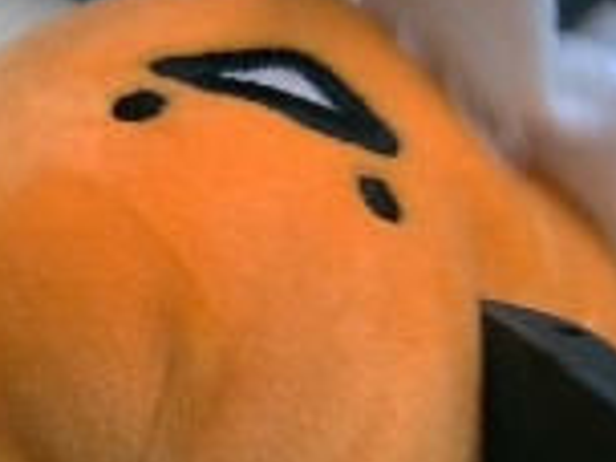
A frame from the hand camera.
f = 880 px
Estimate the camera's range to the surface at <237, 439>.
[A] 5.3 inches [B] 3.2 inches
B
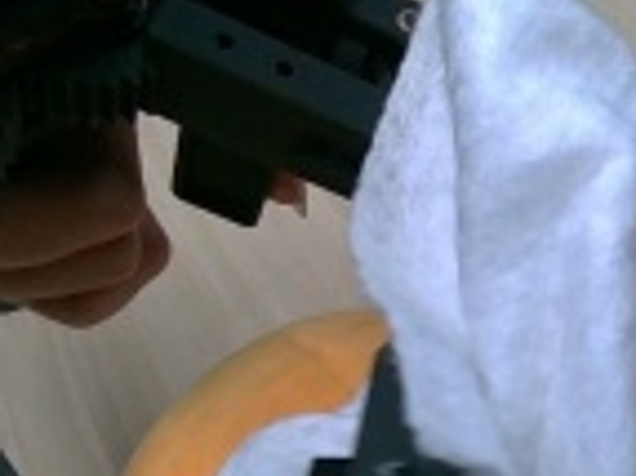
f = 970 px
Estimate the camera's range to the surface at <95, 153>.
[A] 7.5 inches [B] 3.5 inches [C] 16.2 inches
A
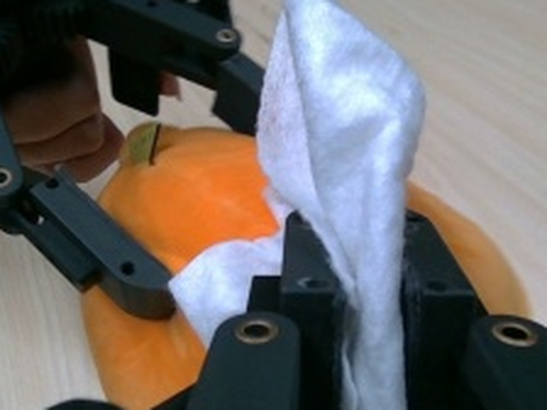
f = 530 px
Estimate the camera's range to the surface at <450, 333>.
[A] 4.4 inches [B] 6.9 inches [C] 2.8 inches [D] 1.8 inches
C
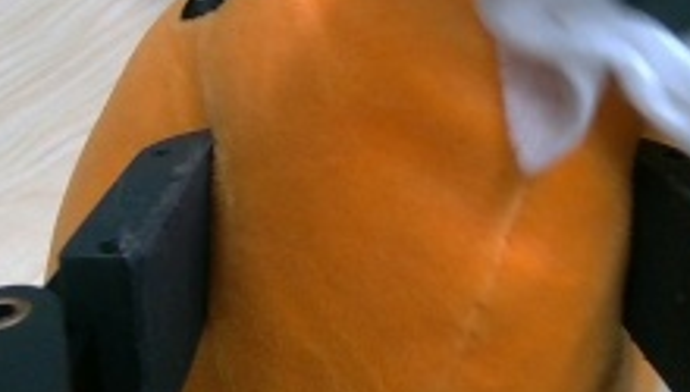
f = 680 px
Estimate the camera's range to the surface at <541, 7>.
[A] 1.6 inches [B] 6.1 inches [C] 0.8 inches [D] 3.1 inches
D
